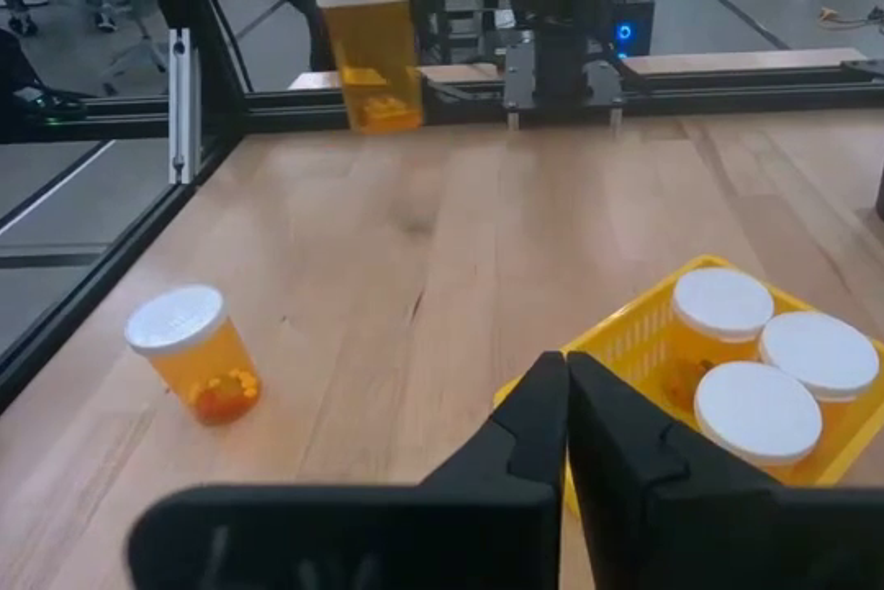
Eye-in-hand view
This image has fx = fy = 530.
Suppose the picture is mirrored left-to-right. Is the white cap at <757, 410> then to the left or right of the pill bottle at <182, 333>? Return JSON. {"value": "left"}
If you faced the camera, which of your ears, right or left, would be farther from the white cap at <757, 410>? Return JSON. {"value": "right"}
